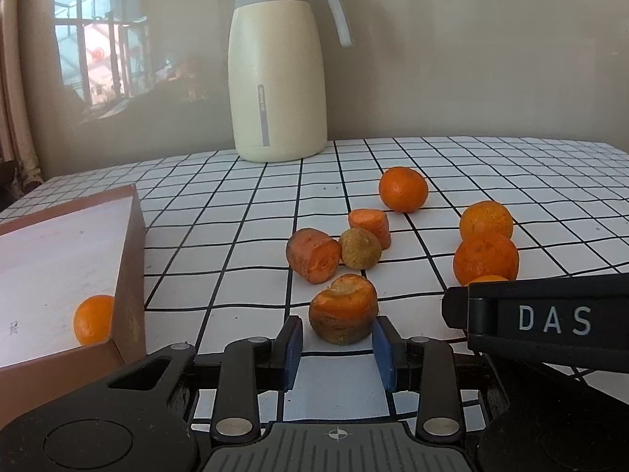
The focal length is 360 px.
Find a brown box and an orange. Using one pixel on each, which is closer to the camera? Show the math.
Brown box: at (50, 375), depth: about 9.8 cm
Orange: at (402, 189), depth: about 28.4 cm
Comparison: 9.8 < 28.4
Answer: brown box
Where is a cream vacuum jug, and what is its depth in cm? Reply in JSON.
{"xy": [276, 78], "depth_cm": 40.2}
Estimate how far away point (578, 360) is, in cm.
5.8
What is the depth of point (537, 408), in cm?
6.1
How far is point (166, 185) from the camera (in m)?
0.408
